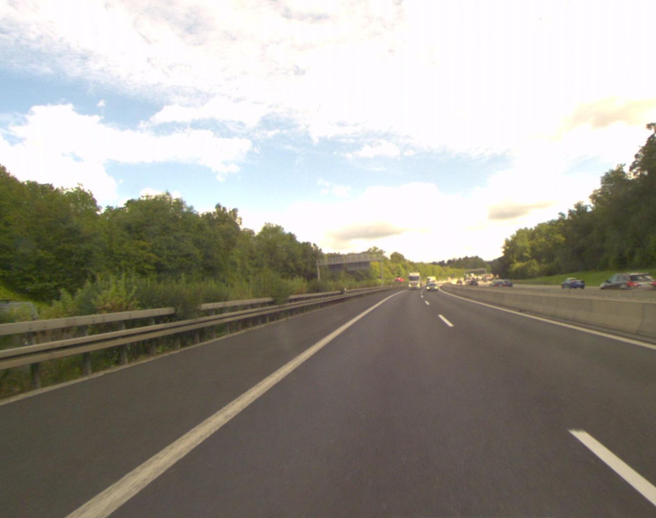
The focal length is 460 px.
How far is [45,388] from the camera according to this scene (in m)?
9.69

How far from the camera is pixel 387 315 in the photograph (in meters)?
23.7

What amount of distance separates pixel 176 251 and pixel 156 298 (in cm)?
4332

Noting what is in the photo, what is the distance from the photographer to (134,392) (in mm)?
8232

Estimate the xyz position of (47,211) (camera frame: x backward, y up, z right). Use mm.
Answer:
(-40074, 3514, -21279)

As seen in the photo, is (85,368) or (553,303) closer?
(85,368)

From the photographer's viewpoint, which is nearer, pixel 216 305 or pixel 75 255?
pixel 216 305

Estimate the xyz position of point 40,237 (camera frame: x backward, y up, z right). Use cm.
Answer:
(-3965, 144, -2164)

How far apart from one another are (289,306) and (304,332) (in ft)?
29.4

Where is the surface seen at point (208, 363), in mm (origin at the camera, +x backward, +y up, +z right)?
(-10933, -2423, -2620)

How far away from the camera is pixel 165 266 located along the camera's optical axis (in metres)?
54.4

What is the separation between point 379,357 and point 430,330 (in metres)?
5.79

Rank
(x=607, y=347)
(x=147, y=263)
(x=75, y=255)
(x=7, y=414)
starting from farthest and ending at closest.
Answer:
(x=147, y=263) > (x=75, y=255) > (x=607, y=347) > (x=7, y=414)

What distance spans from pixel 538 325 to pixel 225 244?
55866 mm

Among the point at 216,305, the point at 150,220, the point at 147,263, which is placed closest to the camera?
the point at 216,305

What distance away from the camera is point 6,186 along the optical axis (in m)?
44.8

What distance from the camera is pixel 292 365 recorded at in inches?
389

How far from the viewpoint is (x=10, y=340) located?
8583 mm

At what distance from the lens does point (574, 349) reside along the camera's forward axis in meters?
9.71

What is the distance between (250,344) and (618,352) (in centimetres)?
985

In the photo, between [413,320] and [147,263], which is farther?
[147,263]

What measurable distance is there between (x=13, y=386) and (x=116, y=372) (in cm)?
196

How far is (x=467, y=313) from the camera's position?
2281 centimetres
